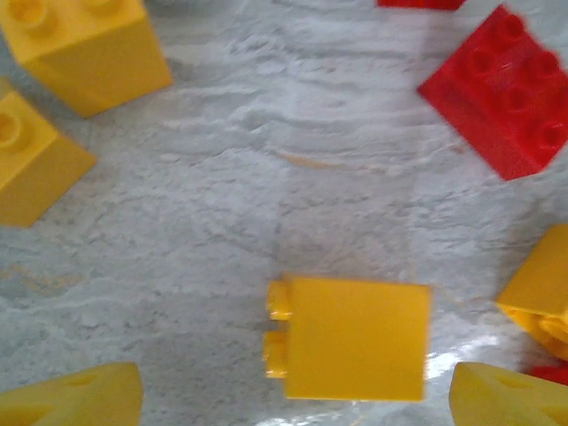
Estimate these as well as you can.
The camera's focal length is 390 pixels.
> For my lab report, what is the width of the yellow brick at (x=350, y=337)? Measure in centimetres. Answer in a sentence.
The physical width of the yellow brick at (x=350, y=337) comes out to 3.2 cm.
> For my lab report, what is the width of the red brick at (x=509, y=89)? Measure in centimetres. Answer in a sentence.
The physical width of the red brick at (x=509, y=89) comes out to 4.6 cm.
> Tell me the distance from the viewpoint to the yellow brick at (x=350, y=337). Measure in centimetres. Answer in a sentence.
The camera is separated from the yellow brick at (x=350, y=337) by 10.4 cm.
> Not the pixel distance, the real one: how far is the red brick at (x=509, y=89) from the yellow brick at (x=350, y=337)? Measure in centimetres. Answer in a sentence.
In the real scene, the red brick at (x=509, y=89) and the yellow brick at (x=350, y=337) are separated by 9.2 cm, point to point.
